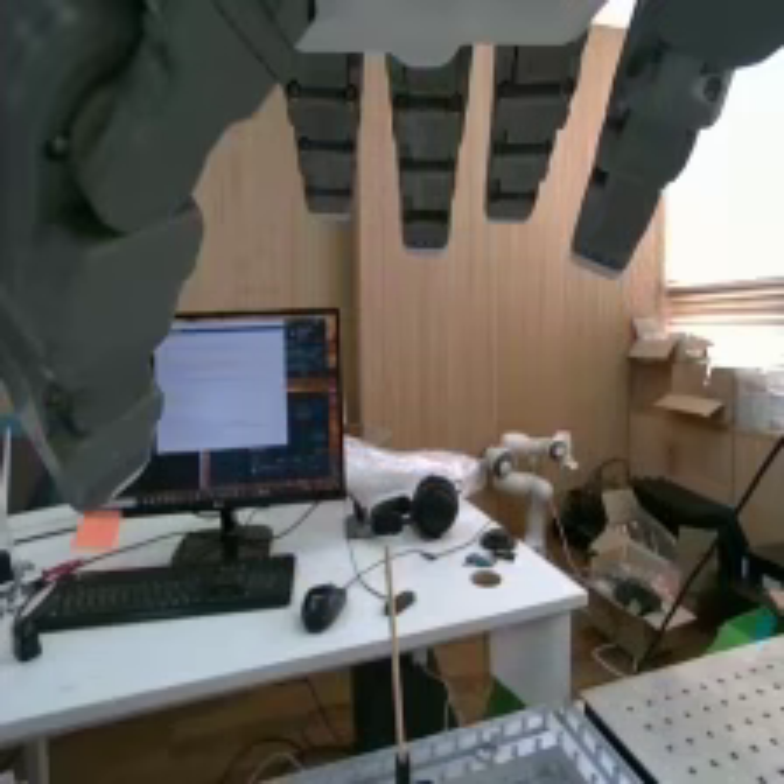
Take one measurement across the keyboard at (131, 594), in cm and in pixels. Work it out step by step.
Actual size ≈ 42.7 cm
Edges: (42, 604), (292, 578)
Size in pixels = √((292 − 42)² + (604 − 578)²) = 251 px
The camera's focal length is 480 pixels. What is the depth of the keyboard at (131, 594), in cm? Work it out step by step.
Distance from the camera = focal length × actual size / size in pixels = 480 × 42.7 / 251 = 81.7 cm
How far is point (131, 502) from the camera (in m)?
0.98
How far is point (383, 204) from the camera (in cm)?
260.5
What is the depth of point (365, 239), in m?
2.58
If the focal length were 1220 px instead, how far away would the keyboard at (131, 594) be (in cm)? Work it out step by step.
Distance from the camera = focal length × actual size / size in pixels = 1220 × 42.7 / 251 = 207.5 cm
